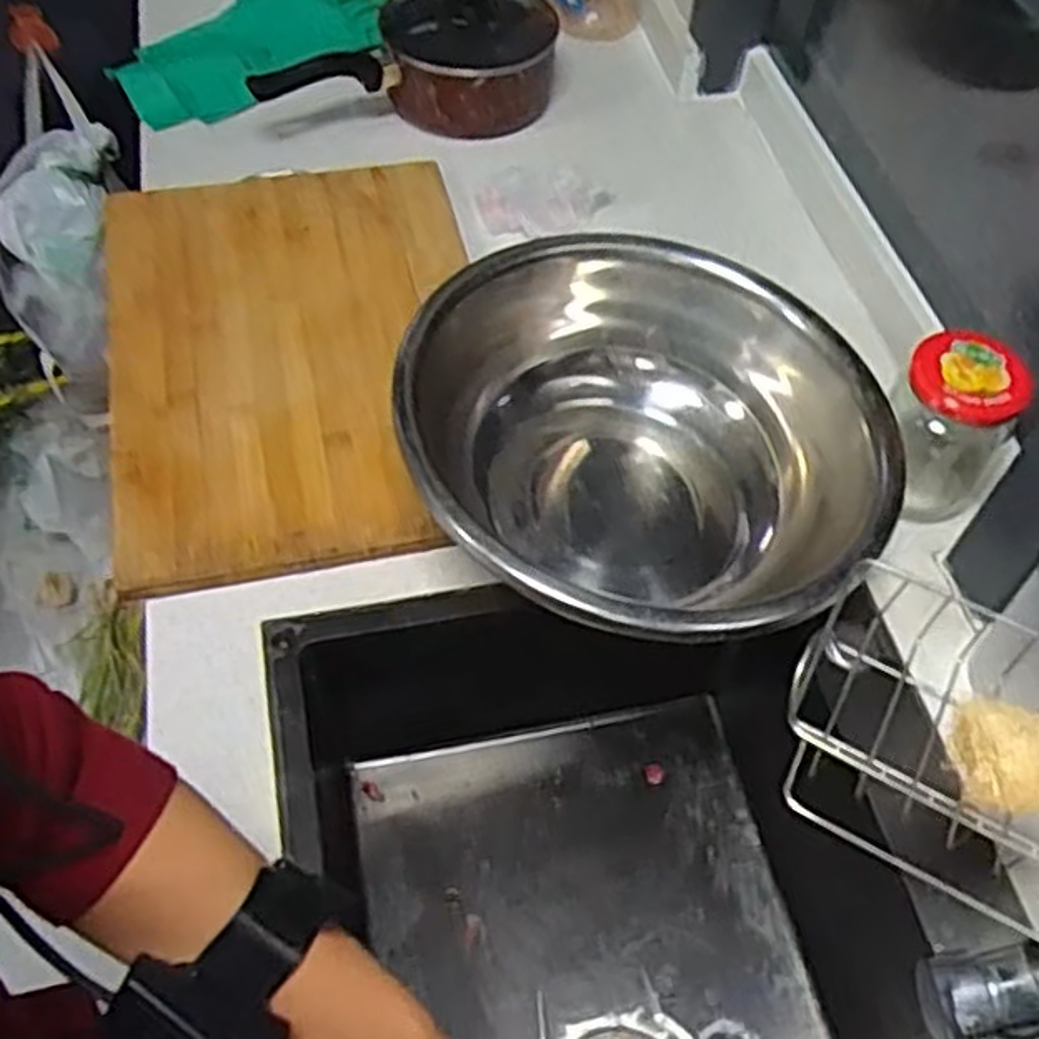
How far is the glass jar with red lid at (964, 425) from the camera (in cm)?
76.5
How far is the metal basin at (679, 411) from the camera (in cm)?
73.6
